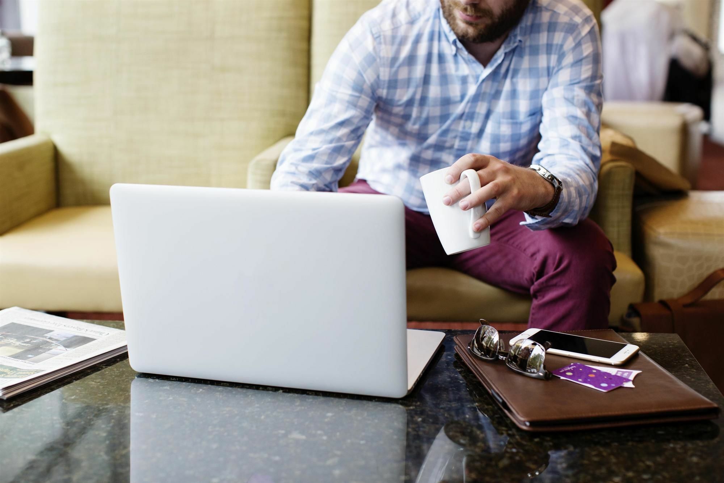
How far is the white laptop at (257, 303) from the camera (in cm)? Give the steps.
Opposite edges: (124, 320), (443, 334)
Physical span across the view ≈ 34.8 cm
Apparent span = √((443 − 124)² + (334 − 320)²) = 319 px
Focal length ≈ 690 px
Distance = focal length × physical span ÷ apparent span = 690 × 34.8 ÷ 319 = 75.3 cm
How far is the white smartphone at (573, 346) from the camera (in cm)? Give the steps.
Opposite edges: (515, 336), (632, 356)
Physical span across the view ≈ 14.6 cm
Apparent span = √((632 − 515)² + (356 − 336)²) = 119 px
Distance = focal length × physical span ÷ apparent span = 690 × 14.6 ÷ 119 = 84.7 cm
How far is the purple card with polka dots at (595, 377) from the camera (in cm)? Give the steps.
Opposite edges: (552, 372), (628, 380)
Physical span across the view ≈ 8.5 cm
Apparent span = √((628 − 552)² + (380 − 372)²) = 76 px
Distance = focal length × physical span ÷ apparent span = 690 × 8.5 ÷ 76 = 77.2 cm
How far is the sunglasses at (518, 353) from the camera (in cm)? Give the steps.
Opposite edges: (469, 342), (549, 376)
Physical span across the view ≈ 10.0 cm
Apparent span = √((549 − 469)² + (376 − 342)²) = 87 px
Distance = focal length × physical span ÷ apparent span = 690 × 10.0 ÷ 87 = 79.3 cm
